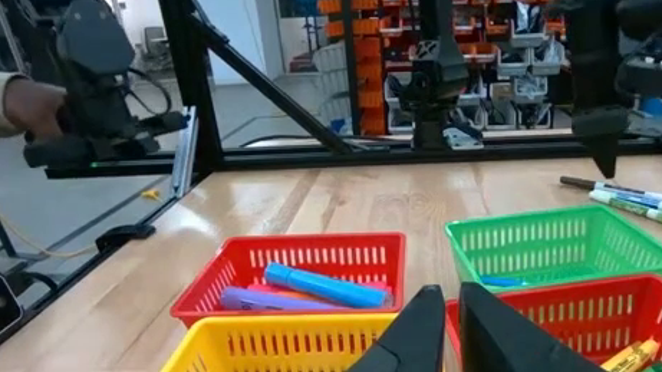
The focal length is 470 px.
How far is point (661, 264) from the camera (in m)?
0.340
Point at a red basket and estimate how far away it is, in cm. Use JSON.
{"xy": [602, 313], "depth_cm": 32.2}
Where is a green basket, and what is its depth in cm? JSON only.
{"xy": [573, 243], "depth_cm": 42.7}
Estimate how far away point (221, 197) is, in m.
0.662
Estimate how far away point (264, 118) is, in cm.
334.1
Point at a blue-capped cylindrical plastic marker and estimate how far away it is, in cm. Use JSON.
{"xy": [343, 292], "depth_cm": 35.8}
